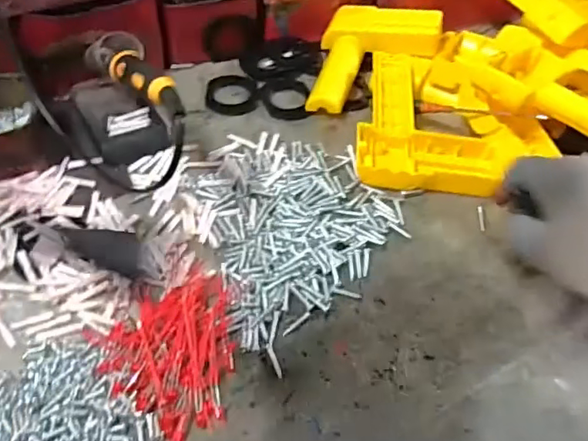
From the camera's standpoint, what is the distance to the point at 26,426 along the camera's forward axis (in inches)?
11.95

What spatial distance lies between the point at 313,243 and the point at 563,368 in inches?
6.90

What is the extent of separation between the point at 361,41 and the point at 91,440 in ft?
1.377

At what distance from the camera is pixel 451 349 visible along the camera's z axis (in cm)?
36.5

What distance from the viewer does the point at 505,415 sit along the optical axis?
1.117ft

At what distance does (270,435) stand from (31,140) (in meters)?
0.290

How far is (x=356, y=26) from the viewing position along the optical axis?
548mm

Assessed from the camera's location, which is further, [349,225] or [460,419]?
[349,225]

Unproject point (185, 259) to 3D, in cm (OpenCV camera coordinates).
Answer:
(-7.8, 2.7, 39.1)

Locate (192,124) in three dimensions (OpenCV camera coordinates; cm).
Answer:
(-9.4, -8.9, 49.1)

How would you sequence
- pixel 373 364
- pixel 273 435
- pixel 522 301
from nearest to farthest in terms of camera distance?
pixel 273 435 → pixel 373 364 → pixel 522 301

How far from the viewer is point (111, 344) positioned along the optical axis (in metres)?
0.341

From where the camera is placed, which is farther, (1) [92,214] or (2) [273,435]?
(1) [92,214]

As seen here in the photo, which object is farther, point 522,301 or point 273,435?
point 522,301

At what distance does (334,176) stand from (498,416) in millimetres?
209

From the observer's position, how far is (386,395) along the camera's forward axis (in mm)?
342

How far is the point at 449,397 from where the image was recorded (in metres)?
0.344

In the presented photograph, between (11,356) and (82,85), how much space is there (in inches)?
10.41

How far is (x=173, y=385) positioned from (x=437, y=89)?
14.19 inches

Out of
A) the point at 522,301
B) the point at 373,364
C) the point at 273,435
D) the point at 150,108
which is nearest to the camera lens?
the point at 273,435

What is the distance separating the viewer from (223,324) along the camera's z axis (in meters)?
0.353

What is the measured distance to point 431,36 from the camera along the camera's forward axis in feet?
1.724

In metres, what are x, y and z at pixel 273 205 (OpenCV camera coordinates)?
(-0.016, -0.013, 0.428)
